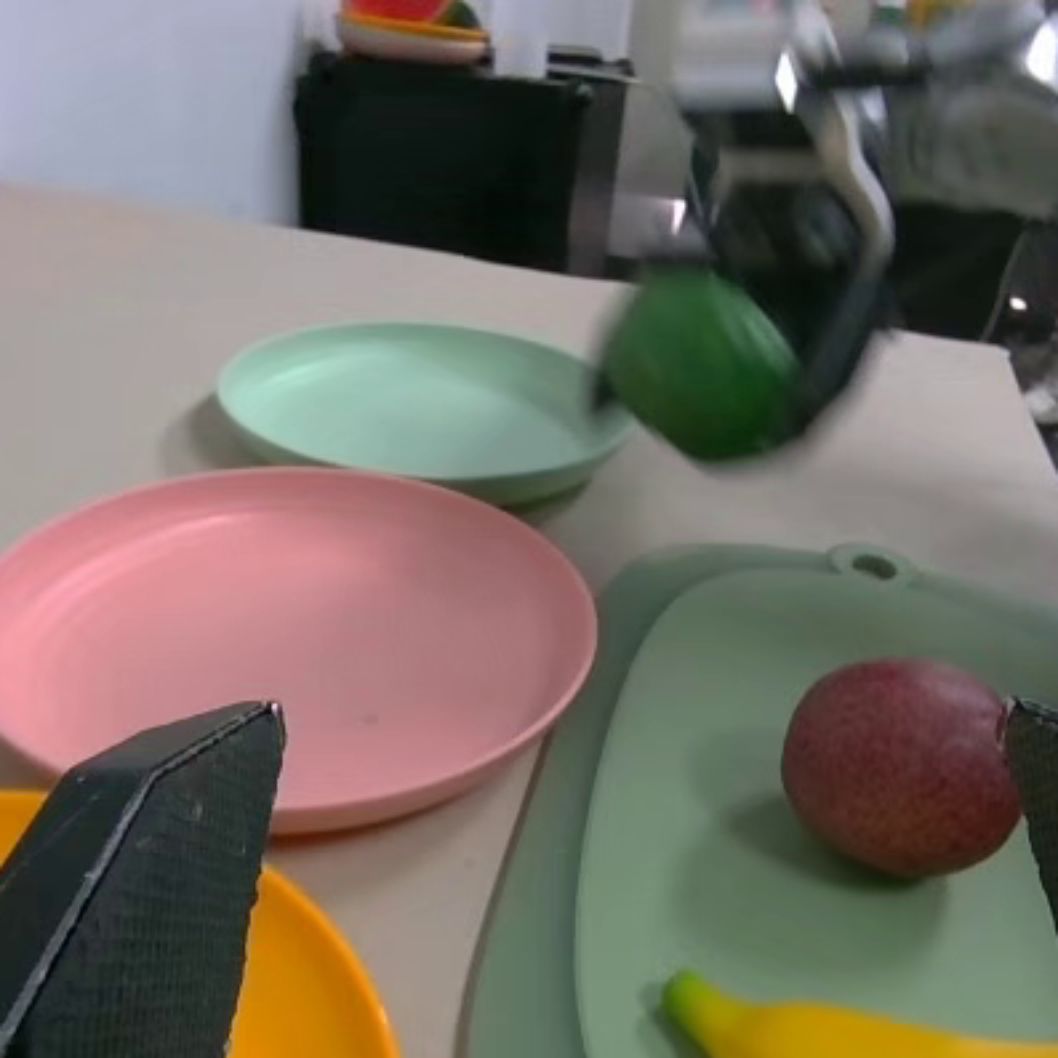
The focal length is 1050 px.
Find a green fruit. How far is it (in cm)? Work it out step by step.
Pixel: (699, 361)
Opposite edges: (626, 309), (785, 425)
Size in pixels = √((785 - 626)² + (425 - 309)²) = 197 px
Real size ≈ 6.1 cm
Distance = focal length · real size / size in pixels = 1050 · 6.1 / 197 = 32.5 cm
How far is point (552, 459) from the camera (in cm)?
48.2
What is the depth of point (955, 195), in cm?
37.7
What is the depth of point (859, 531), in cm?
46.3
